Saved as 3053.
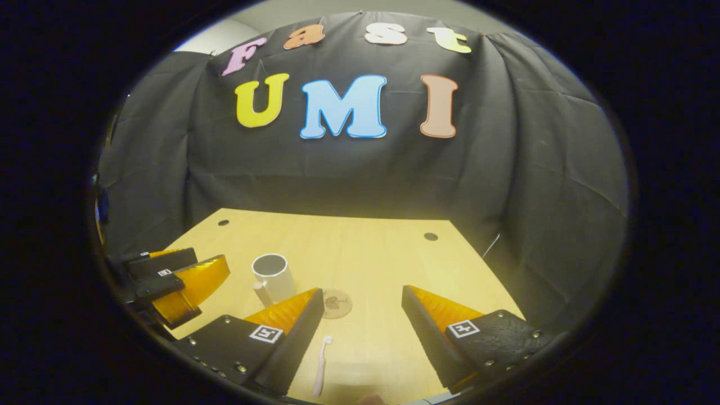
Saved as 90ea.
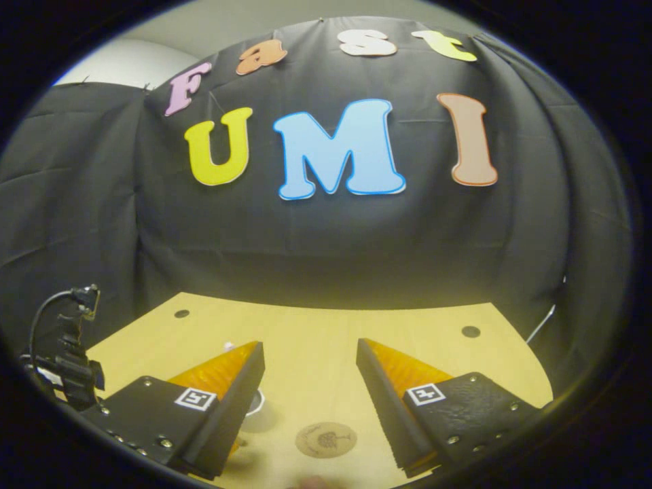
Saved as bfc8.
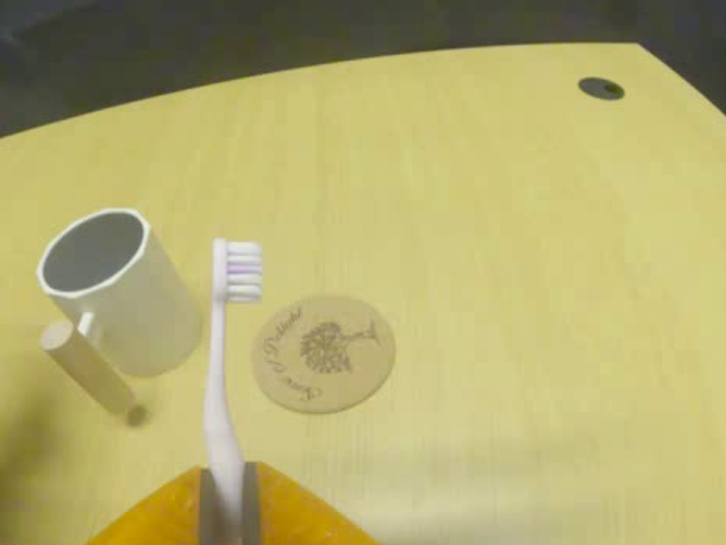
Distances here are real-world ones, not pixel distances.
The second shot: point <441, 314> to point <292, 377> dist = 16.3 inches
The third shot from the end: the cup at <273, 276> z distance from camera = 10.1 inches
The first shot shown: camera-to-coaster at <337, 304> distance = 11.7 inches
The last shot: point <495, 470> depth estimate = 8.8 inches
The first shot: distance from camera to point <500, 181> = 23.6 inches
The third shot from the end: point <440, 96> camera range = 20.6 inches
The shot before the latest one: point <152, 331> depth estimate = 15.8 inches
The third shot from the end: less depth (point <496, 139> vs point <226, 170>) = point <496, 139>
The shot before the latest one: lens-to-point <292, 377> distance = 12.4 inches
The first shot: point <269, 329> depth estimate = 2.6 inches
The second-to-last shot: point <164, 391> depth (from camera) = 2.1 inches
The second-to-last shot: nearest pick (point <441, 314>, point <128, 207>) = point <441, 314>
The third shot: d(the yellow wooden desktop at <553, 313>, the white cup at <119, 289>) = 9.6 inches
